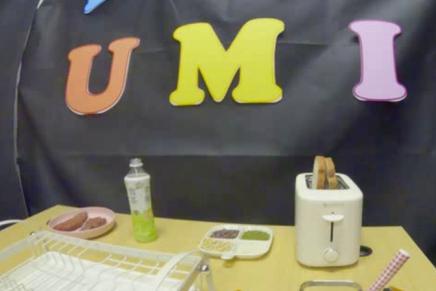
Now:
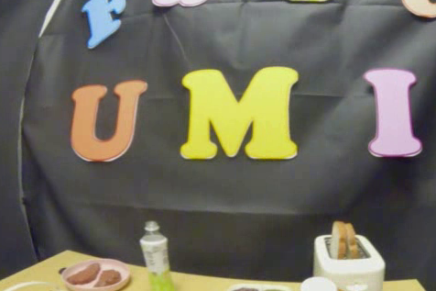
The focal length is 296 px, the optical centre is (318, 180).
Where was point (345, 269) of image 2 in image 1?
[322, 197]
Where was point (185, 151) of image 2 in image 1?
[174, 98]
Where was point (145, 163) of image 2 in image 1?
[135, 113]
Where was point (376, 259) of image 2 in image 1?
[354, 190]
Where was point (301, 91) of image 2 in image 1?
[287, 39]
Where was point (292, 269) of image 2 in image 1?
[276, 212]
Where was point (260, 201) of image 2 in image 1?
[245, 145]
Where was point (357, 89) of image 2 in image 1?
[343, 38]
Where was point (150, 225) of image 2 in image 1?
[134, 162]
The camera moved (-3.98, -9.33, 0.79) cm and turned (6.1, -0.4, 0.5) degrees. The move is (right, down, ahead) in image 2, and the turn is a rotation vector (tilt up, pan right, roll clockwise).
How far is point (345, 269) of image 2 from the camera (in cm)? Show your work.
Same point in image 1: (322, 197)
Lens distortion: too large to triangulate
Depth ~ 50.5 cm
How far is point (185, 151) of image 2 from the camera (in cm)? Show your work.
Same point in image 1: (174, 98)
Lens distortion: too large to triangulate
Depth ~ 80.2 cm
